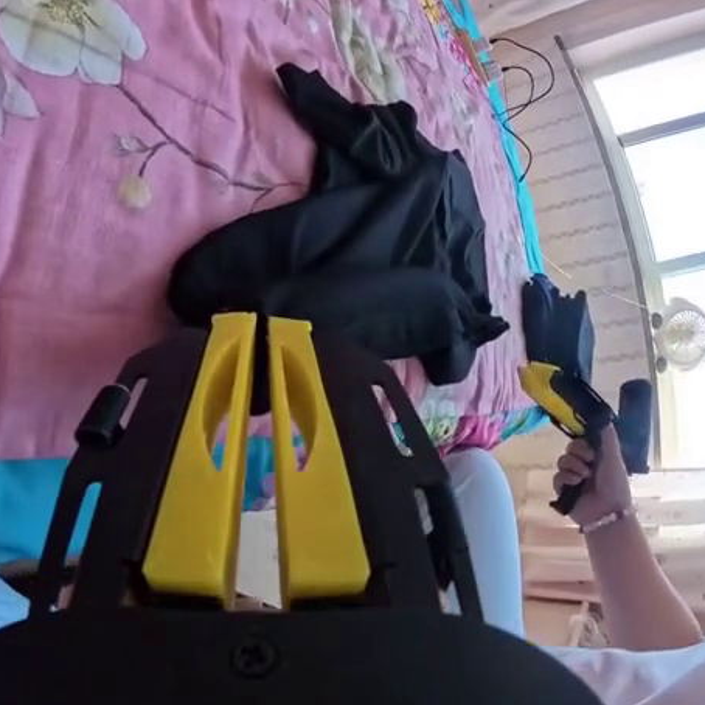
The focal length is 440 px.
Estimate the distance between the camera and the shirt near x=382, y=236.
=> 38.9 centimeters
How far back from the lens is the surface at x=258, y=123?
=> 29.0 centimeters
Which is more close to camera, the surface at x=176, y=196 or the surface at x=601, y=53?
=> the surface at x=176, y=196
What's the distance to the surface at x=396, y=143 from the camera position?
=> 43.2 centimeters
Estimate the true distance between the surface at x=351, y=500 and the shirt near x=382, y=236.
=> 34.0 centimeters
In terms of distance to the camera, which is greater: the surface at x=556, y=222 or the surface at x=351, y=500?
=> the surface at x=556, y=222
